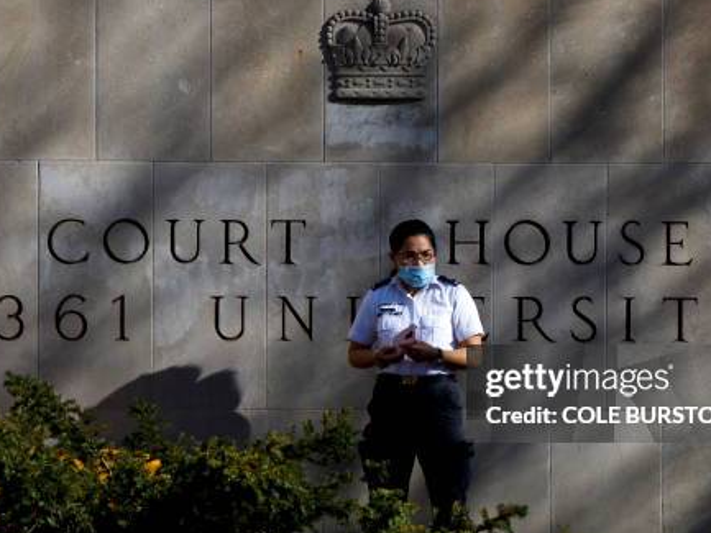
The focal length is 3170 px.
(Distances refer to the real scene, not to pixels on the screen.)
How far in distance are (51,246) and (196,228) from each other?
94 centimetres

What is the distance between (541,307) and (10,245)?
11.4ft

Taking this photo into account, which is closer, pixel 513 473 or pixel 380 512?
pixel 380 512

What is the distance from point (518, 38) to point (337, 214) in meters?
1.63

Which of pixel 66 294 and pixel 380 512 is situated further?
pixel 66 294

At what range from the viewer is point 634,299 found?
2064 centimetres

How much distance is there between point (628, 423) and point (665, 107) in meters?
2.08

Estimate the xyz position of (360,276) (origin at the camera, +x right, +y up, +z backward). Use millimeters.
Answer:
(32, -64, -20531)

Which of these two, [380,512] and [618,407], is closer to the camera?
[380,512]

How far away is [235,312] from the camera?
2052 cm

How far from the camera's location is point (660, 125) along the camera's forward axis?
20586 mm

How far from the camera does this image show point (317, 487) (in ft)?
54.2

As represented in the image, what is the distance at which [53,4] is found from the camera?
2049 cm

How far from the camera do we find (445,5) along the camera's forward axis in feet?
67.3

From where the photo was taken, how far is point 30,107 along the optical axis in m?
20.5

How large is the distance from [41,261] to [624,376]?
12.7 feet

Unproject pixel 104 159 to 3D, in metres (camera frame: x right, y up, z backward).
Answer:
(-1.62, 0.69, -20.51)

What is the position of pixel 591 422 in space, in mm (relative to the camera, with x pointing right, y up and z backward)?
(1542, -1017, -20673)

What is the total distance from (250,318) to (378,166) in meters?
1.29

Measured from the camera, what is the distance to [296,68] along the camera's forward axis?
20.5m

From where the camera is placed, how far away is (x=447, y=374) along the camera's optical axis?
1803cm
